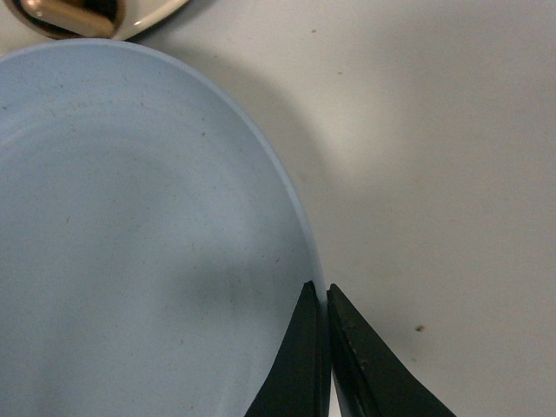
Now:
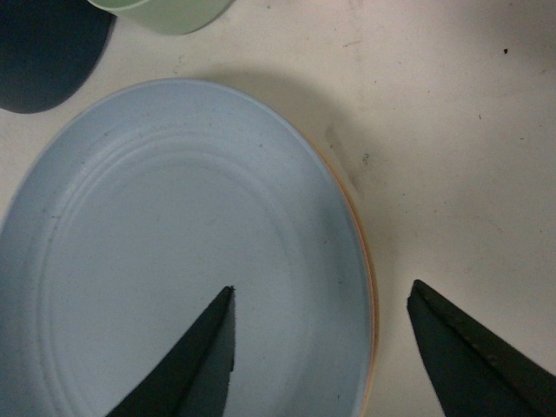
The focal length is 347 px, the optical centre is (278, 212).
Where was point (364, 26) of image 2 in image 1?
out of view
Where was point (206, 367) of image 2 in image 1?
on the gripper
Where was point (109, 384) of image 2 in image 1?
out of view
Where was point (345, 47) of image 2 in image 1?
out of view
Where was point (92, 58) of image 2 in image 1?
out of view
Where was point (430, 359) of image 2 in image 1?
on the gripper
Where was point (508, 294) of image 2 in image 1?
out of view
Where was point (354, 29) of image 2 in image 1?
out of view
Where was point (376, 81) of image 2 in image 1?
out of view
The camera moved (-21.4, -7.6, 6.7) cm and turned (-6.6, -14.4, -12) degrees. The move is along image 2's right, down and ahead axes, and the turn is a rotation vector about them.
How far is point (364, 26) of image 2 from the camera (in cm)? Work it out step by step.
In image 1: out of view, so can't triangulate
Depth by eye ≈ 18.7 cm
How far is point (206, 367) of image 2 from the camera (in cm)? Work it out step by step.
In image 1: it moves with the camera, so can't triangulate
Depth by eye ≈ 7.3 cm
